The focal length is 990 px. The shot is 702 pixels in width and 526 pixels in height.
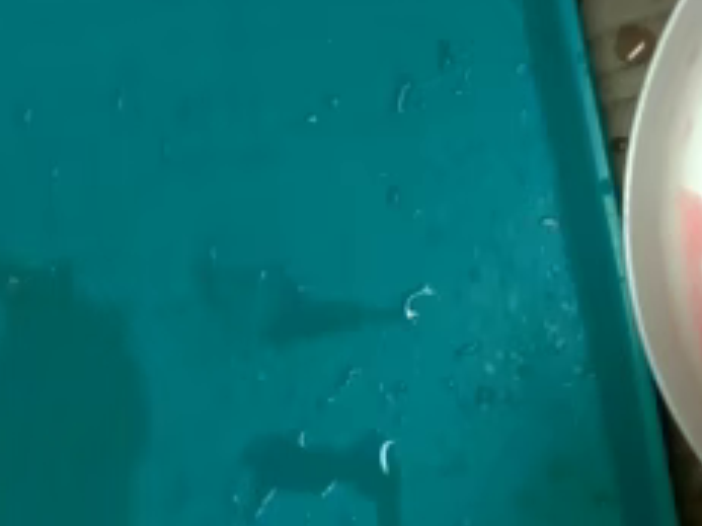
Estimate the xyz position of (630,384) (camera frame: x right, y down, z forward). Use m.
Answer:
(0.068, 0.030, 0.236)

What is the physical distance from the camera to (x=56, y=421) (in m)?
0.295

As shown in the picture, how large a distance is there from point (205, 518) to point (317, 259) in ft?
0.267

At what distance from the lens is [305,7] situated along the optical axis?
10.62 inches

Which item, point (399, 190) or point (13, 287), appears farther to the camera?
point (13, 287)

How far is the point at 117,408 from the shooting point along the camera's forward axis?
28.8 centimetres

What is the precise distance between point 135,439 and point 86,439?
0.66 inches

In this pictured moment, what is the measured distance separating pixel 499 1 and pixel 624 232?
71mm

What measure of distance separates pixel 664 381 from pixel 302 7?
0.447 feet

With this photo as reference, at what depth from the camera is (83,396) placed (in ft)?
0.958

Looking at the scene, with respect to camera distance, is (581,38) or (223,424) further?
(223,424)

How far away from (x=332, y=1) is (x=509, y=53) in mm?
50

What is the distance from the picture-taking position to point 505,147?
25.1 centimetres

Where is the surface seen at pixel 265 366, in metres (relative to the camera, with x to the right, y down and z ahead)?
(-0.023, 0.029, 0.272)

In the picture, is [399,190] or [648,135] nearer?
[648,135]

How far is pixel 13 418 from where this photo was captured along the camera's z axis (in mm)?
300

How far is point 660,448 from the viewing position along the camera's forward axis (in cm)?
23.3

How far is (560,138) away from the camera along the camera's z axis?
0.245 meters

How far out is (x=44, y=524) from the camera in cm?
29.6

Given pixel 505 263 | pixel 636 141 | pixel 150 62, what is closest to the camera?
pixel 636 141

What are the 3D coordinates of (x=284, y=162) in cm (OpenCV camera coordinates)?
(-1.8, -2.7, 27.1)

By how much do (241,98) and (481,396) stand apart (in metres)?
0.104

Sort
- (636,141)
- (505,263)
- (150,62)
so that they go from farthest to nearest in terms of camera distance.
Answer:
1. (150,62)
2. (505,263)
3. (636,141)
